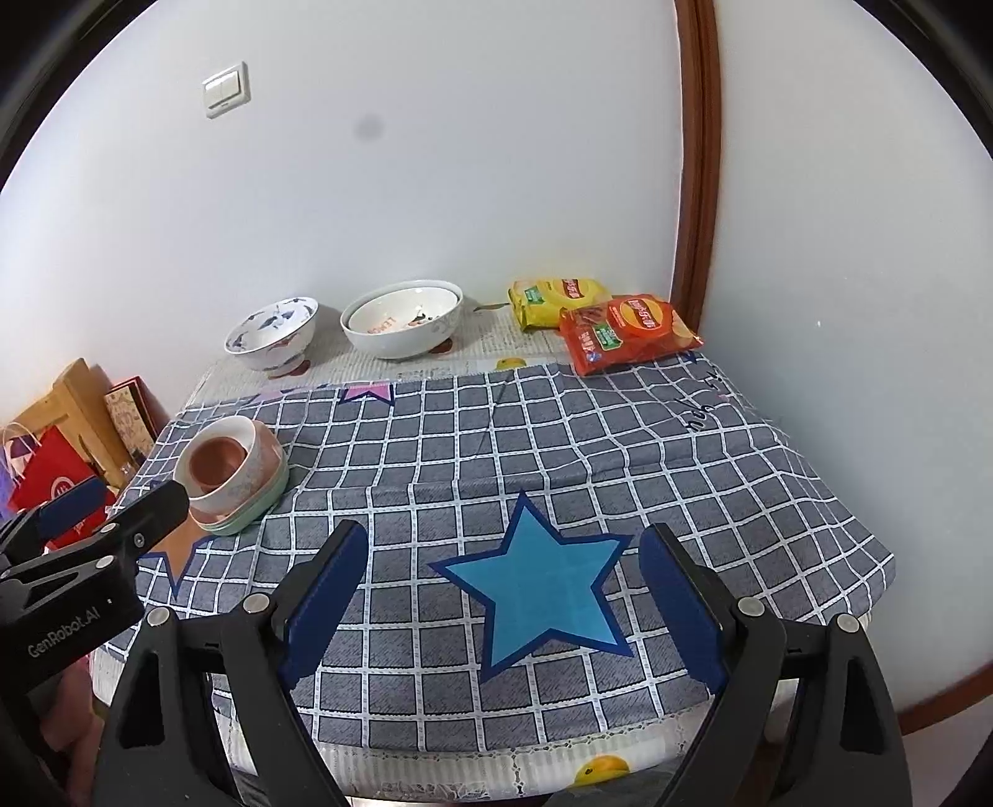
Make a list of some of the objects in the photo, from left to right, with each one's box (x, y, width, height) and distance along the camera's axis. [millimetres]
checkered tablecloth: [122, 354, 772, 442]; 395 mm
large white bowl: [173, 415, 94, 101]; 326 mm
stacked ceramic bowl: [174, 415, 115, 120]; 355 mm
blue floral white bowl: [225, 297, 93, 80]; 613 mm
large white bowl: [341, 280, 123, 79]; 632 mm
yellow chip bag: [508, 279, 103, 51]; 572 mm
red chip bag: [559, 294, 144, 82]; 494 mm

